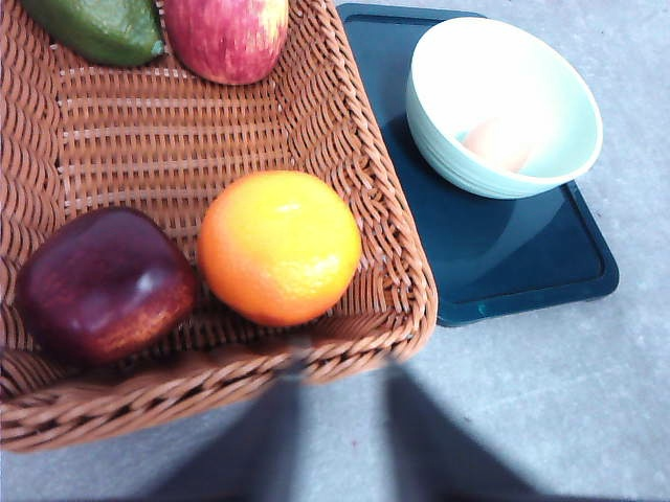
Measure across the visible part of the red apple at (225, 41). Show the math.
Physical span ≈ 6.5 cm
Edges: (171, 41), (284, 41)
Span in the image = 284 − 171 = 113 px
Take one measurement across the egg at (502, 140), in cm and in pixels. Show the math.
Physical span ≈ 4.3 cm
Edges: (476, 126), (528, 155)
Span in the image = √((528 − 476)² + (155 − 126)²) = 60 px
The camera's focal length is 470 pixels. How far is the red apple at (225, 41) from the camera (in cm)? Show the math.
Distance = focal length × physical span ÷ span in the image = 470 × 6.5 ÷ 113 = 27.0 cm
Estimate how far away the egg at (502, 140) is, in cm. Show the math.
Distance = focal length × physical span ÷ span in the image = 470 × 4.3 ÷ 60 = 33.7 cm
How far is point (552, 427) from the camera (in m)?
0.284
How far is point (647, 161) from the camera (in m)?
0.424
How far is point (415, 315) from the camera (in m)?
0.217
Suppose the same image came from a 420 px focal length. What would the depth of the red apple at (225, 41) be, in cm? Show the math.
Distance = focal length × physical span ÷ span in the image = 420 × 6.5 ÷ 113 = 24.2 cm
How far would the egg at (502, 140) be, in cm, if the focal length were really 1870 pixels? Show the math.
Distance = focal length × physical span ÷ span in the image = 1870 × 4.3 ÷ 60 = 134.0 cm
